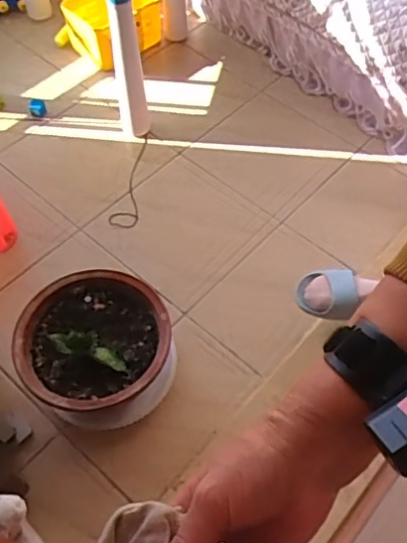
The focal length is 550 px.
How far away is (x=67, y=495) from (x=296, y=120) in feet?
3.224

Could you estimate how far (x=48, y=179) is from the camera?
1.202 m

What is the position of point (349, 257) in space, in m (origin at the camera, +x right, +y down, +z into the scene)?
(0.304, -0.029, 1.134)

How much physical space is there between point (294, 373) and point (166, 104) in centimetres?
75.2

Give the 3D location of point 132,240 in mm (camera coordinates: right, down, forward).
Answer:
(-147, -64, 1151)

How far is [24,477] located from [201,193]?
0.672 meters

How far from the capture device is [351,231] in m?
1.170

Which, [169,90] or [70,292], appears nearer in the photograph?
[70,292]

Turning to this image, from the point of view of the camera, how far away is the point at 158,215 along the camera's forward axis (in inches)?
46.75

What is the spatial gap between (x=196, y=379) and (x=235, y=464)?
67.3 centimetres

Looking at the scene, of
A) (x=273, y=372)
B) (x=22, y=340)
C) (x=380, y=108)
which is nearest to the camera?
(x=22, y=340)

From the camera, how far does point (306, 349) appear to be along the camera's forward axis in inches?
39.64

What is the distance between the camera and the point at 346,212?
1205 mm

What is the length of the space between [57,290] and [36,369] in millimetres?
132

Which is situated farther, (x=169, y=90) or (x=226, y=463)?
(x=169, y=90)

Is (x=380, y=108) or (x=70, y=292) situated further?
(x=380, y=108)

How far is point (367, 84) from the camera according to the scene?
1278 mm

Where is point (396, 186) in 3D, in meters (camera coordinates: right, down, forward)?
(0.440, -0.194, 1.240)

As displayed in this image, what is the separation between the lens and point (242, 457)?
0.318 m

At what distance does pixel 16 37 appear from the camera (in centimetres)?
148.2

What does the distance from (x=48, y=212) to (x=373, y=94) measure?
0.788 metres

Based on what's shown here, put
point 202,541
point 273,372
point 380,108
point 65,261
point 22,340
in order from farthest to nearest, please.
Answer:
point 380,108
point 65,261
point 273,372
point 22,340
point 202,541

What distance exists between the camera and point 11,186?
3.853ft
